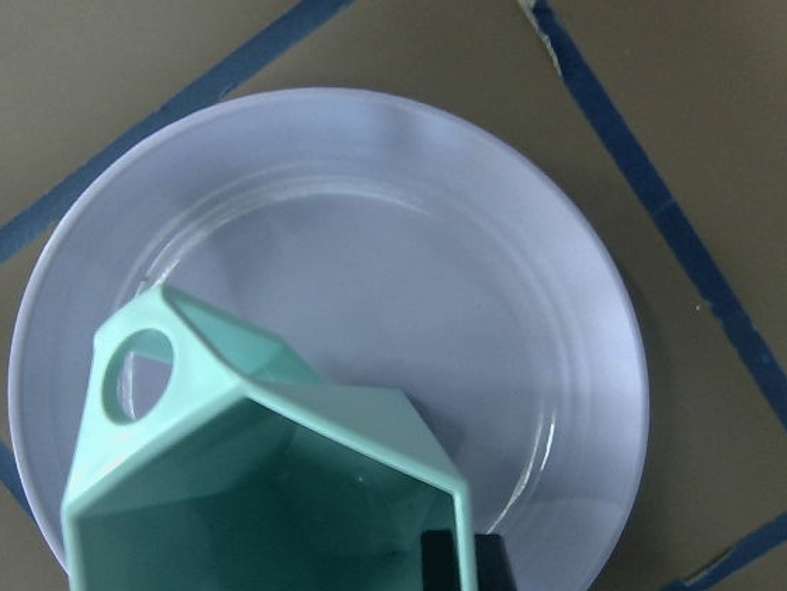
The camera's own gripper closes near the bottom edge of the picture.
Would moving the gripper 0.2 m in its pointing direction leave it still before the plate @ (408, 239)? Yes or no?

No

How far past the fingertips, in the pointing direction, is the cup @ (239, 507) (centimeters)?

5.6

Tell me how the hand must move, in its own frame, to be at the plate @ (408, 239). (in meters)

left 0.013 / up 0.085 / forward 0.073

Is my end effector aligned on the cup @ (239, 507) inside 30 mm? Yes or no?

No

